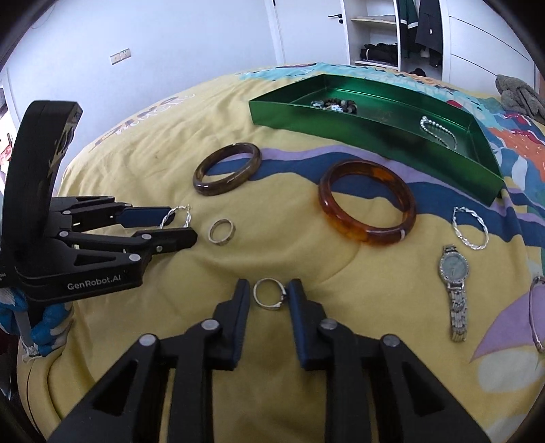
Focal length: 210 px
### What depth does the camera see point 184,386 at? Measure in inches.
1.8 in

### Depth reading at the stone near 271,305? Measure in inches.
4.1 in

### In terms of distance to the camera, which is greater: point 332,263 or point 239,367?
point 332,263

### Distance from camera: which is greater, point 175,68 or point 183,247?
point 175,68

